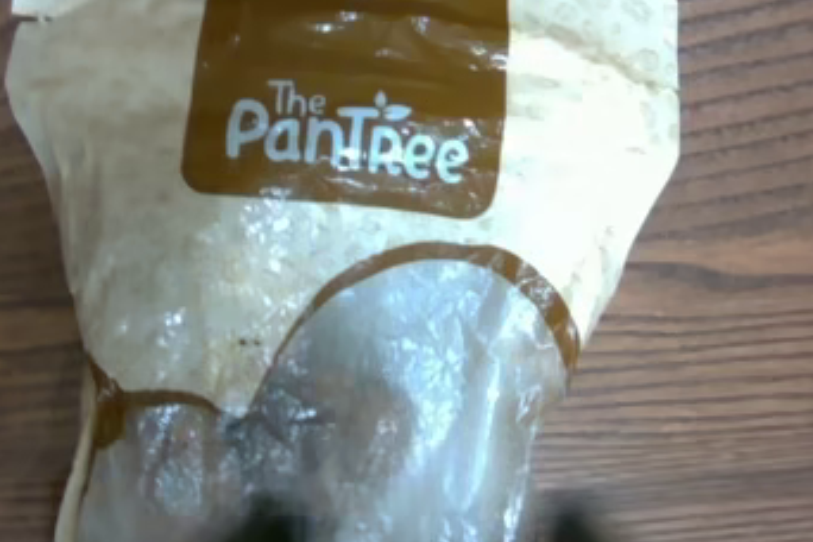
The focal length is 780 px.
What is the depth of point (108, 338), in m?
0.174
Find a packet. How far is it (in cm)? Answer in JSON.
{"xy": [353, 129], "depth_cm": 17.3}
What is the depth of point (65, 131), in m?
0.177
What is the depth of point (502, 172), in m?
0.179
